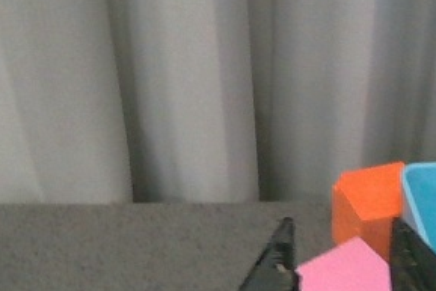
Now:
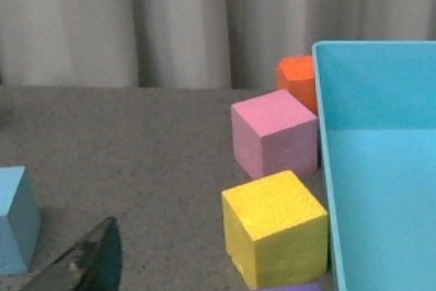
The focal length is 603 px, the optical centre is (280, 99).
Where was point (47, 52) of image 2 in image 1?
[3, 160]
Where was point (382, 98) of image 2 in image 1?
out of view
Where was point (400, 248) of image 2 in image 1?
out of view
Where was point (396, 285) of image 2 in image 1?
out of view
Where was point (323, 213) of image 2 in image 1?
out of view
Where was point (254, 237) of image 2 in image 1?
out of view
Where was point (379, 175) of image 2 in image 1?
out of view
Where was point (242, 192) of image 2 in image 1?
out of view
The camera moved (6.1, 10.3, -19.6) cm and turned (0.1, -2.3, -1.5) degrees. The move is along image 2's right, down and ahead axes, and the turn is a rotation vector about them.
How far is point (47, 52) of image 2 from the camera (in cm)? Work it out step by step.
Same point in image 1: (3, 160)
Lens distortion: small
Without the rotation = (3, 160) rotated by (-0.1, 2.3, 1.5) degrees = (30, 153)
Shift in y = 153 - 52 = 101 px
Pixels from centre = 153 - 99 = 54 px
Depth = (focal length * move down - pixels from centre * move ahead) / shift = (603 * 10.3 - 54 * (-19.6)) / 101 = (6210.9 - (-1058.4)) / 101 = 7269.3 / 101 = 72.0 cm
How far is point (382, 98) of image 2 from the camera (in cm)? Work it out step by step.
Same point in image 1: out of view, so can't triangulate
Estimated depth ≈ 62.0 cm
